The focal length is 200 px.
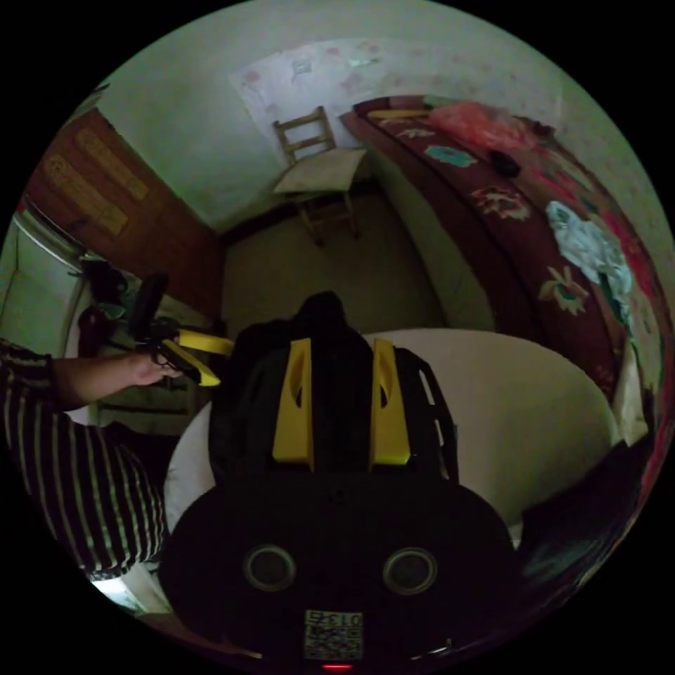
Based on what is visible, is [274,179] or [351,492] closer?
[351,492]

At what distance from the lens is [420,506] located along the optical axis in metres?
0.041

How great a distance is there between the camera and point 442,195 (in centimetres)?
50.2

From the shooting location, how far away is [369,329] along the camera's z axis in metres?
1.160

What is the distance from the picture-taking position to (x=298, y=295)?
1.355 metres

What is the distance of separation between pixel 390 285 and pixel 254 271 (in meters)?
1.145

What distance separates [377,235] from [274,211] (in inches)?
40.99

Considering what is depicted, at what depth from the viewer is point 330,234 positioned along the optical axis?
1449 millimetres

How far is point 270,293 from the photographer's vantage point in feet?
4.690

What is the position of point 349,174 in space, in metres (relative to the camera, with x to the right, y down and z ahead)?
(0.052, -1.007, 0.915)

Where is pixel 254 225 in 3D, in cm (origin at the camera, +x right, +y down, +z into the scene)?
(-86.3, -119.7, 166.4)

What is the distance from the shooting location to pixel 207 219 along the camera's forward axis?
1.458 meters

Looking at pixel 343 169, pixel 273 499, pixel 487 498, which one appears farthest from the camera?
pixel 343 169

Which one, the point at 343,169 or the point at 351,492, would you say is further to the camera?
the point at 343,169

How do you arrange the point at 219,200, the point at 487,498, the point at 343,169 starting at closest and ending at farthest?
the point at 487,498 → the point at 343,169 → the point at 219,200

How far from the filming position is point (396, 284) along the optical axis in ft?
3.930

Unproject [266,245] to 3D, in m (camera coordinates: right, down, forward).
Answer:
(-0.673, -0.908, 1.608)

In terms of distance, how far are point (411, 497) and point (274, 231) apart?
2054 millimetres

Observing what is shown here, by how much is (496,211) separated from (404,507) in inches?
27.18

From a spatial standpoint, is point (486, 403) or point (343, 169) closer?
point (486, 403)

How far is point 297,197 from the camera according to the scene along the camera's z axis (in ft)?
3.316

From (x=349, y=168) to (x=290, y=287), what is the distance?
0.915 meters

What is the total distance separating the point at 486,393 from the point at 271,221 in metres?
2.114
